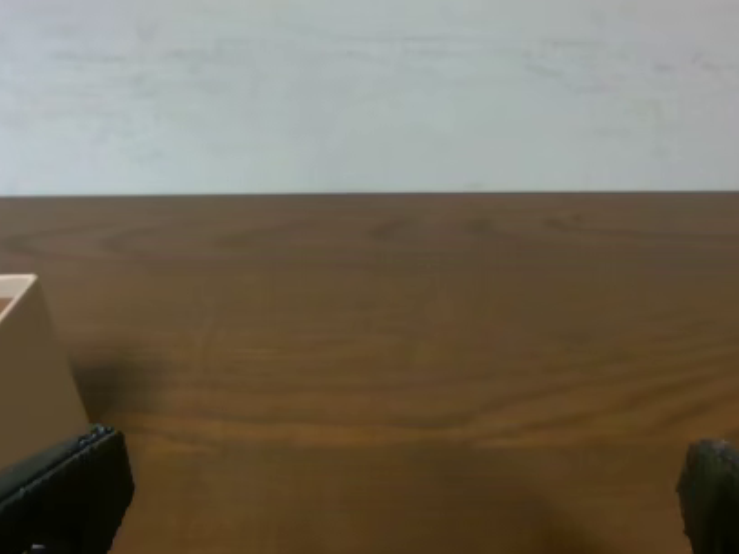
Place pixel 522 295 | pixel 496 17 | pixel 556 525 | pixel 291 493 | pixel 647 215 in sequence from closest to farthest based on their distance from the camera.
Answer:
pixel 556 525 < pixel 291 493 < pixel 522 295 < pixel 496 17 < pixel 647 215

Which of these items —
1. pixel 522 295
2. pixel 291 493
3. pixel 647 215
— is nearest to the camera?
pixel 291 493

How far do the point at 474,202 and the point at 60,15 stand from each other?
41.4 centimetres

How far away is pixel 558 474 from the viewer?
0.993 feet

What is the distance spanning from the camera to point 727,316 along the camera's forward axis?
41.4 centimetres

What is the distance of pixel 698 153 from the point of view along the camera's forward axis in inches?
22.73

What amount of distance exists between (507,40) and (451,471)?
393mm

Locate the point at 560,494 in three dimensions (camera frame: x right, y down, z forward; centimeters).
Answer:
(9.6, 10.9, 29.3)

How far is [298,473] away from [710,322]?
1.008 ft

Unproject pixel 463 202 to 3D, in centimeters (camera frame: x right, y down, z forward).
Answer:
(9.6, -7.5, 59.1)

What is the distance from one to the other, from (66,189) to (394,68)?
358mm

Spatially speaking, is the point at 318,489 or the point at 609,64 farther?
the point at 609,64

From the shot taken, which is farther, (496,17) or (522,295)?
(496,17)

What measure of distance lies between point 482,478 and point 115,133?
479mm

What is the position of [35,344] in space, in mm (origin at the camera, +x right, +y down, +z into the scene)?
(-156, 31, 283)

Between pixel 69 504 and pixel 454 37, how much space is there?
520 mm

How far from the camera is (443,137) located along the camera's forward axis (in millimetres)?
575

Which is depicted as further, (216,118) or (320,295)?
(216,118)

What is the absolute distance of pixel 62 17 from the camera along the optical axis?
0.526 meters

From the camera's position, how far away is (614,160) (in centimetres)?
58.3

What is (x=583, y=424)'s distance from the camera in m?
0.333

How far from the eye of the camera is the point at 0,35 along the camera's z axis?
536mm

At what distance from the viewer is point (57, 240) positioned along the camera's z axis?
21.17 inches
